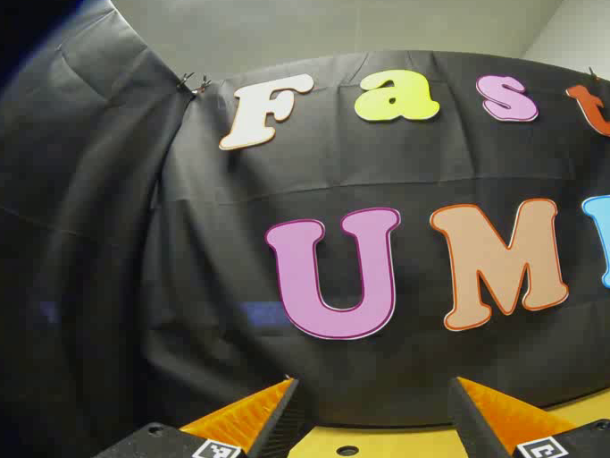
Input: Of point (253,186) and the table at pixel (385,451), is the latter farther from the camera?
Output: No
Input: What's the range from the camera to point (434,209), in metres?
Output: 0.58 metres
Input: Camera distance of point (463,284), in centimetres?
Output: 52 centimetres
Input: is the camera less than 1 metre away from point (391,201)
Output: Yes
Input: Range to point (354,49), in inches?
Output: 36 inches
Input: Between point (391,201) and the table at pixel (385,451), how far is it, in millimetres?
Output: 650 millimetres
